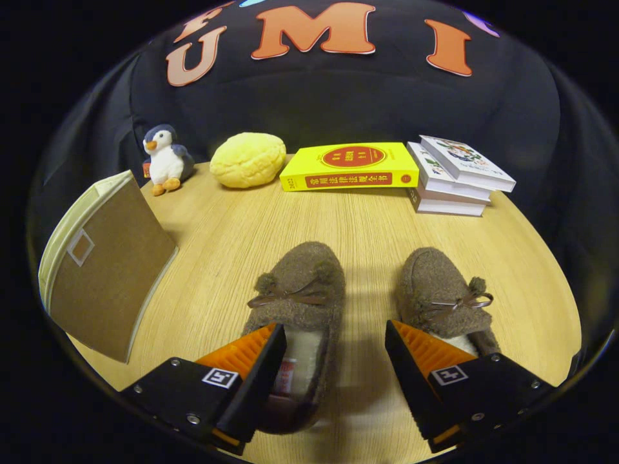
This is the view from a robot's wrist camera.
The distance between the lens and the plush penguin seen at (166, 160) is 17.2 in.
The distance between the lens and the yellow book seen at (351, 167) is 14.9 in.
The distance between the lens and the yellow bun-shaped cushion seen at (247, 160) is 15.0 in.
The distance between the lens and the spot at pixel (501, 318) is 6.4 in.
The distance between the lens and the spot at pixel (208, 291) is 10.0 in.
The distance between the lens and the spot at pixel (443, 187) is 12.9 in.
